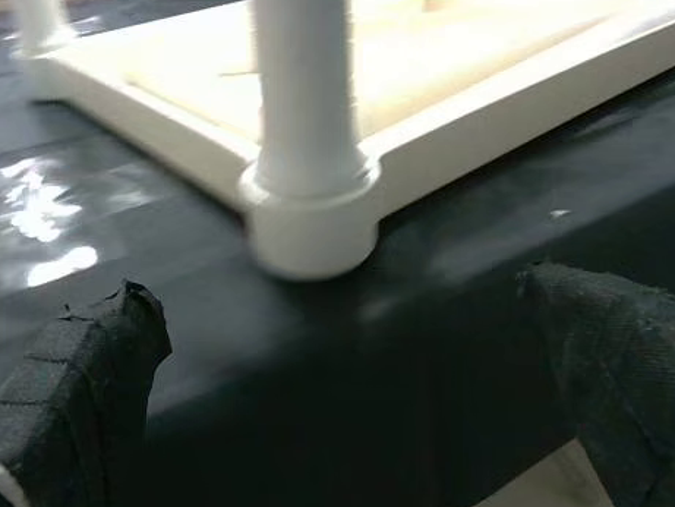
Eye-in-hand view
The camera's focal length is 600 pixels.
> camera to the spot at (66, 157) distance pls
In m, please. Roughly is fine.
0.33
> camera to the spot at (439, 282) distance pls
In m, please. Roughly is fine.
0.21
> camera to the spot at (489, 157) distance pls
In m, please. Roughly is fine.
0.27
